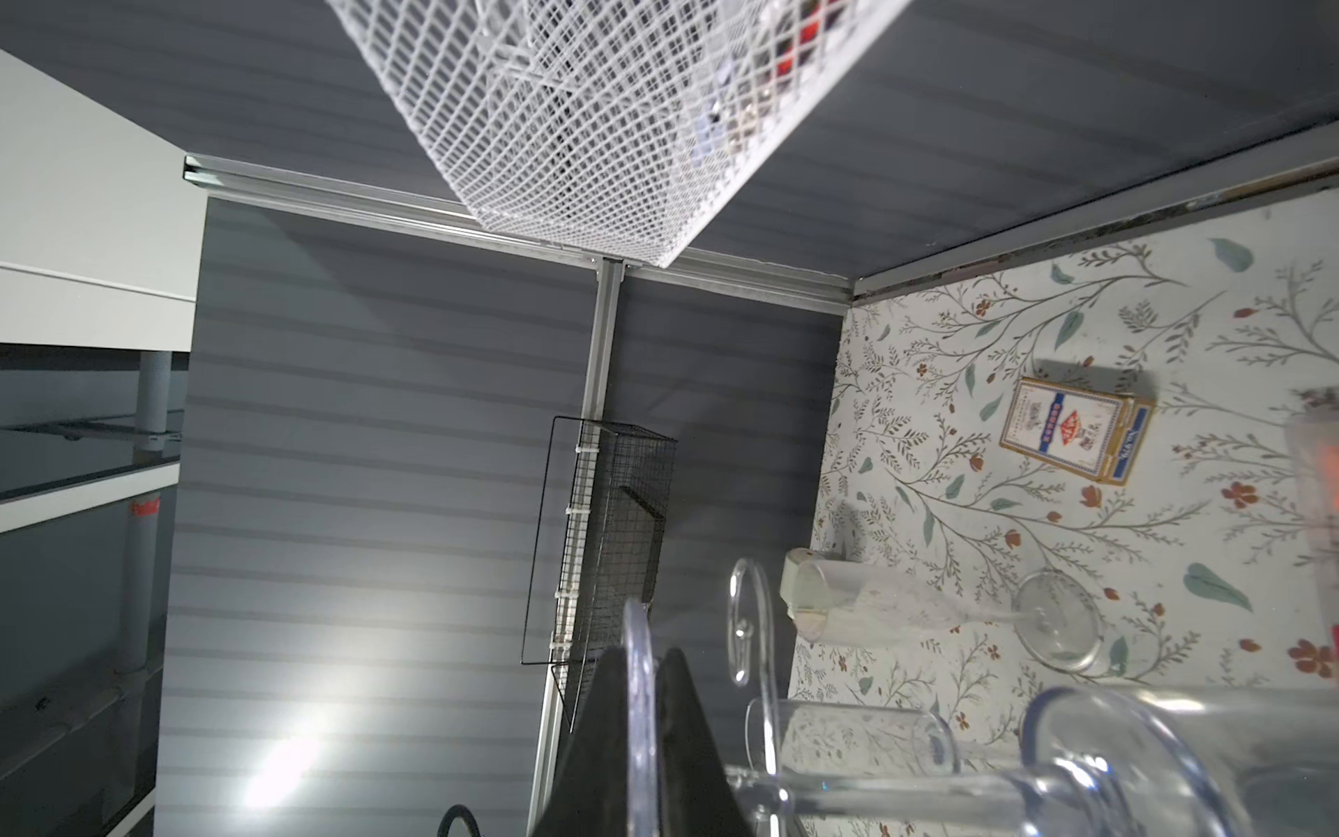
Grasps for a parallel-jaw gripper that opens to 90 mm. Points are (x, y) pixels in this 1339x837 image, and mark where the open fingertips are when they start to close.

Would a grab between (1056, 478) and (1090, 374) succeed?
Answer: Yes

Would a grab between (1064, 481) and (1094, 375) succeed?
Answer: Yes

